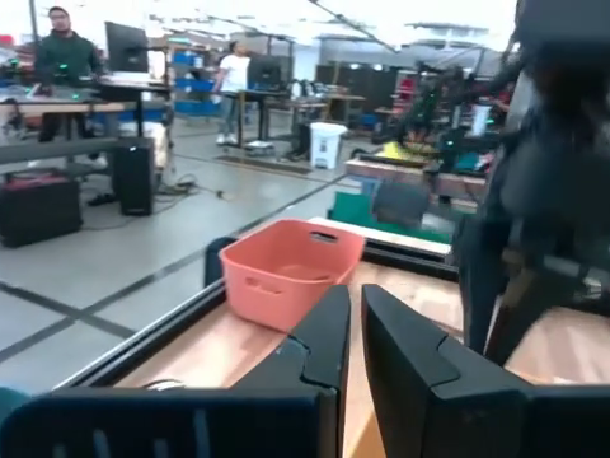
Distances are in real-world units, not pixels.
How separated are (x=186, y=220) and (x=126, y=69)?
167.5 centimetres

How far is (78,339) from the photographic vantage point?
6.077 feet

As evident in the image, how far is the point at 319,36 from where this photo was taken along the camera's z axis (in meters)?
5.212

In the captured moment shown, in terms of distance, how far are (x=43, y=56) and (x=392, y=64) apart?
3.742m

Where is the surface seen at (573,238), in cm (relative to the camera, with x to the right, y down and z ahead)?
(13.5, 0.5, 20.1)

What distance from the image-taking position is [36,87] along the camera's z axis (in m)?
3.599

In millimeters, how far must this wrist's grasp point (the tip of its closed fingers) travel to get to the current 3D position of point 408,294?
536

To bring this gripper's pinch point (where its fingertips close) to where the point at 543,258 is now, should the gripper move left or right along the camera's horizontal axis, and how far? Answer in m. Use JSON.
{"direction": "right", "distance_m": 0.111}

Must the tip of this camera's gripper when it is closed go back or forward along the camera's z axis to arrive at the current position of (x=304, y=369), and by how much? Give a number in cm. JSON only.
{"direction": "back", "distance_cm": 4.7}

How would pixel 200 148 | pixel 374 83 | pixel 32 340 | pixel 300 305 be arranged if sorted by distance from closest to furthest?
pixel 300 305
pixel 32 340
pixel 374 83
pixel 200 148

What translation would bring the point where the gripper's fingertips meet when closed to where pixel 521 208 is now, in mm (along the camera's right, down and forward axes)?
(99, -31, 101)

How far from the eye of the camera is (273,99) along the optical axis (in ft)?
18.705

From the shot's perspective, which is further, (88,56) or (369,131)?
(369,131)

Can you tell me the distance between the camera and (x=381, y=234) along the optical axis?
847mm

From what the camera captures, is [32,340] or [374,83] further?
[374,83]

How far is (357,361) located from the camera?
0.454m

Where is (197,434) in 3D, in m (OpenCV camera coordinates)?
(-0.009, 0.018, 0.035)

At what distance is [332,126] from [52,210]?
3.596 m

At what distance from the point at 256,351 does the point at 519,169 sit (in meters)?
0.341

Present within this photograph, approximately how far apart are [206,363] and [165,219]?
317.7 cm

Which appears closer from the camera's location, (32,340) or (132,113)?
(32,340)

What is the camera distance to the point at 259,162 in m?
5.689

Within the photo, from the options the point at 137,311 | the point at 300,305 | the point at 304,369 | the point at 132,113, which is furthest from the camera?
the point at 132,113

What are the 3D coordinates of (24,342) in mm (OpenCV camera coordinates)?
(-1208, 491, 1798)

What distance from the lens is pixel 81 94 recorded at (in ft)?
12.274

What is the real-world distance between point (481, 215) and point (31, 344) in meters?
2.077

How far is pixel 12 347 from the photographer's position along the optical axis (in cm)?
176.5
